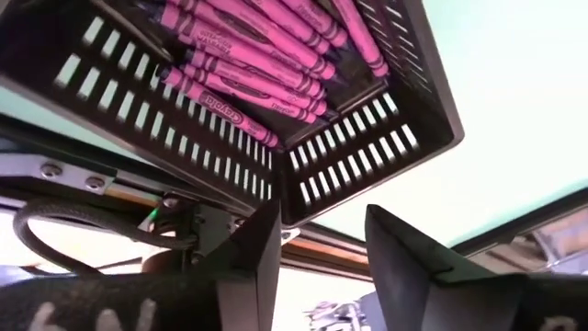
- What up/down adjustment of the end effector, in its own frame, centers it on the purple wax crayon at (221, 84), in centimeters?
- Up: 4.2 centimeters
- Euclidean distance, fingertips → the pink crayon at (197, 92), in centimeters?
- Approximately 8.3 centimeters
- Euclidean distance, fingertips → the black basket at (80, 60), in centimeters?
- Approximately 10.2 centimeters
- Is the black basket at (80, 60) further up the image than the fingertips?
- Yes
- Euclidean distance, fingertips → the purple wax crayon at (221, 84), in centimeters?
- Approximately 8.3 centimeters
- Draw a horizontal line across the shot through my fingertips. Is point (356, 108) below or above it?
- Above
